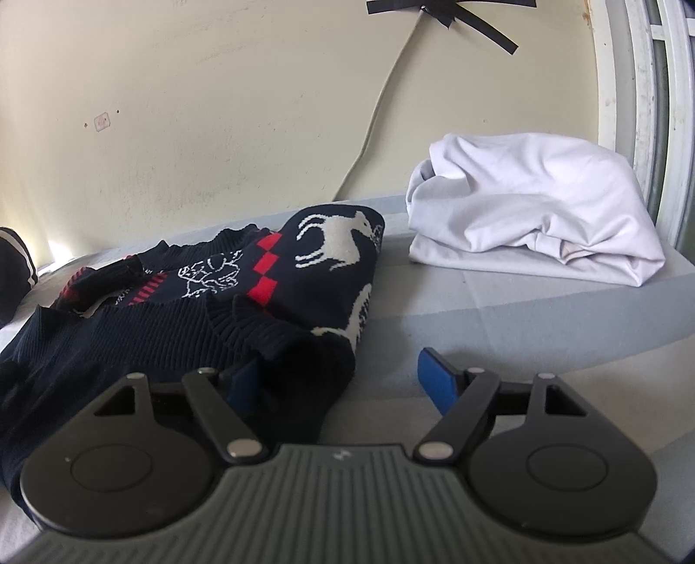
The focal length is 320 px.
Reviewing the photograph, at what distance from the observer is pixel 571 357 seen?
13.8 centimetres

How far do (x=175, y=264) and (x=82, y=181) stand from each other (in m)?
0.339

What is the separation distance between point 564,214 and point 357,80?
11.07 inches

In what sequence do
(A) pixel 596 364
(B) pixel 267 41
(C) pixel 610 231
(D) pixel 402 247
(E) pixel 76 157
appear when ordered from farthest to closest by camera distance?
(E) pixel 76 157, (B) pixel 267 41, (D) pixel 402 247, (C) pixel 610 231, (A) pixel 596 364

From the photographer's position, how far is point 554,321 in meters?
0.161

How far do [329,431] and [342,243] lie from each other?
0.119 meters

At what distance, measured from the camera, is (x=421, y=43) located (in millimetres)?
307

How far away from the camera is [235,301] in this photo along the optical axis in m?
0.161

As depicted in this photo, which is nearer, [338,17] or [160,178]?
[338,17]

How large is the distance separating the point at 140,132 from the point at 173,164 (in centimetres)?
7.7

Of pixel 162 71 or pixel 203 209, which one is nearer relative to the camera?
pixel 162 71

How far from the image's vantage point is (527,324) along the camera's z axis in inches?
6.50

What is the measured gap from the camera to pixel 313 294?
0.587 feet

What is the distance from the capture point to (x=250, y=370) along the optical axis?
0.377 feet

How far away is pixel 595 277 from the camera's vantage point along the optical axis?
0.583 feet

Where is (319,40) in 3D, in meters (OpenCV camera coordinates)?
(-0.027, -0.290, 0.312)

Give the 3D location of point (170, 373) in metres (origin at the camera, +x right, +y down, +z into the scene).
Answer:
(-0.088, 0.048, 0.146)

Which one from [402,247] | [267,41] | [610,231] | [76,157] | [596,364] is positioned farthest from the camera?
[76,157]

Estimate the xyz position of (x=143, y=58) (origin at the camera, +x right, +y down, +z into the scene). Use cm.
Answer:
(-27.6, -31.0, 30.9)

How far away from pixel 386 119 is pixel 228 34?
0.774 feet

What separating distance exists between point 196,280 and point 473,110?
0.373m

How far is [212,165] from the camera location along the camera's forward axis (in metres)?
0.405

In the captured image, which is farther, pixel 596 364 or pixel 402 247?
pixel 402 247
